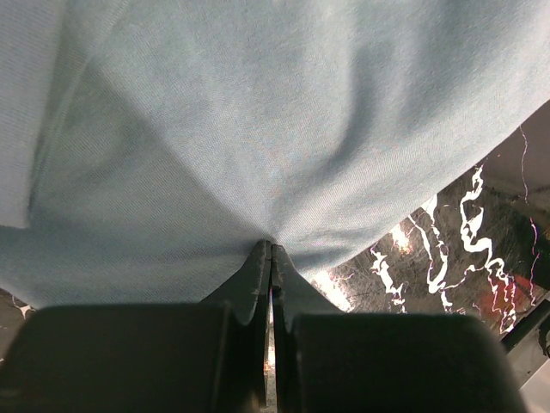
**Question:** Find the real distance, not the image one, between point column 504, row 204 and point column 406, row 191.
**Answer:** 14.5 centimetres

**Question:** So how far away from us is point column 471, row 290 in this picture?
**Answer:** 27.3 centimetres

**Question:** Point column 100, row 255 and point column 117, row 100: distance?
**Answer:** 5.2 centimetres

**Question:** In three-dimensional space, how far apart are point column 471, row 290 and point column 447, row 77?
**Answer:** 21.2 centimetres

**Question:** point column 100, row 255 further than 23 centimetres from cam
Reply YES or NO.
**Answer:** NO

**Question:** Is it the case that point column 504, row 204 lies farther from the camera than point column 117, row 100? Reply YES or NO.
**Answer:** YES

**Question:** Find the distance between point column 426, row 87 and the camera.
**Answer:** 12.5 centimetres

**Question:** How far off is point column 406, row 191 from whoever took this picture?
**Answer:** 14.6 centimetres

